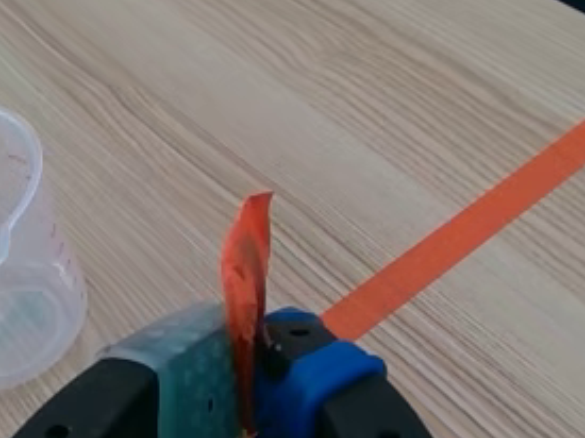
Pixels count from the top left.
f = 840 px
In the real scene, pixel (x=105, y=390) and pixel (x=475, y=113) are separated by 35.7 centimeters, point to point.
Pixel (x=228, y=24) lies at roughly 49.9 centimeters from the camera.
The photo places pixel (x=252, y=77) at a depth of 46.6 centimeters.
